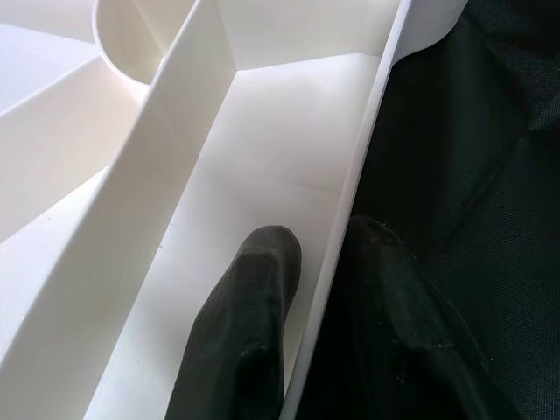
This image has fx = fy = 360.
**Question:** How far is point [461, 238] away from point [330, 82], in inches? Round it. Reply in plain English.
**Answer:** approx 3 inches

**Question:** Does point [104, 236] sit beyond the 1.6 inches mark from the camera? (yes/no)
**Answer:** yes

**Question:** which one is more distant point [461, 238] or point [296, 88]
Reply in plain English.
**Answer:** Point [296, 88].

